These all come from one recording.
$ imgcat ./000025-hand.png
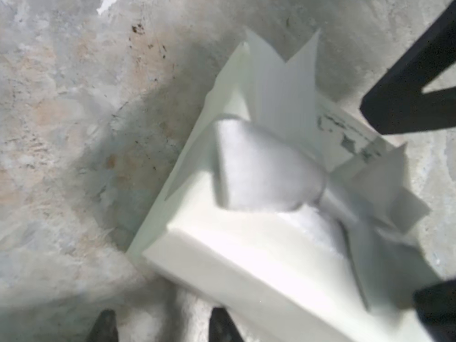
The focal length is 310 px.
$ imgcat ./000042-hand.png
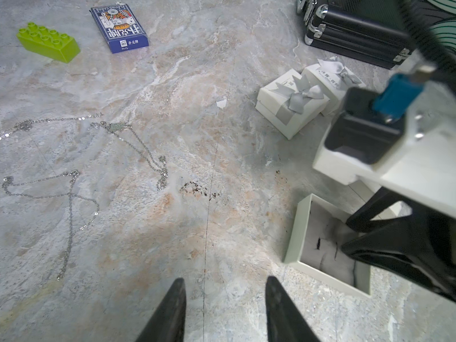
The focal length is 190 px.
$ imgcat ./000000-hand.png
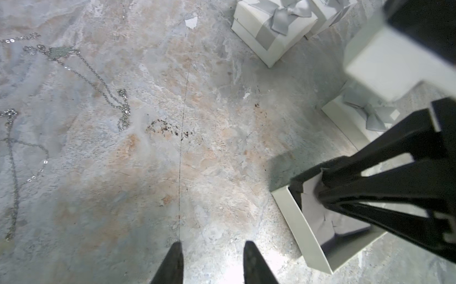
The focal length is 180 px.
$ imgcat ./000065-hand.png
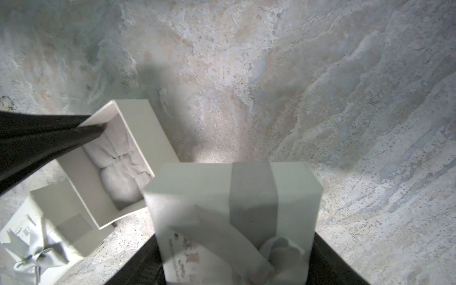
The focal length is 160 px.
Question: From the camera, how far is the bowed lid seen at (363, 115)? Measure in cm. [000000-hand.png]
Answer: 23.8 centimeters

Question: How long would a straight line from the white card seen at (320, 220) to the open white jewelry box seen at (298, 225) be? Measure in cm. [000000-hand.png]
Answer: 2.2 centimeters

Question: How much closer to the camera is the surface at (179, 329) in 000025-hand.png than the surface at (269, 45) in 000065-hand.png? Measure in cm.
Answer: 2.2 centimeters

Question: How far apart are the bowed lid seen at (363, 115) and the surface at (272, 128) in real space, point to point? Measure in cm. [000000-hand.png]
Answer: 11.3 centimeters

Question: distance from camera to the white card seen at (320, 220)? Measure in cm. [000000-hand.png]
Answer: 18.1 centimeters

